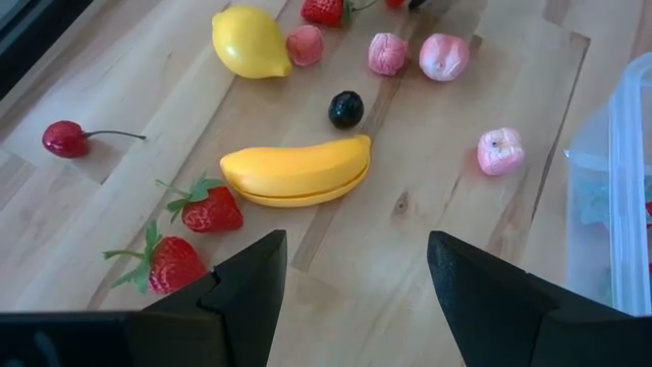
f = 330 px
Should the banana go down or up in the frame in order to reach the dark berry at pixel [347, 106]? up
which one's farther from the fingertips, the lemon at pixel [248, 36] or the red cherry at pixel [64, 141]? the red cherry
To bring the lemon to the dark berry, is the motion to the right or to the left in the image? right
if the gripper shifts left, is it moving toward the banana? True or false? true
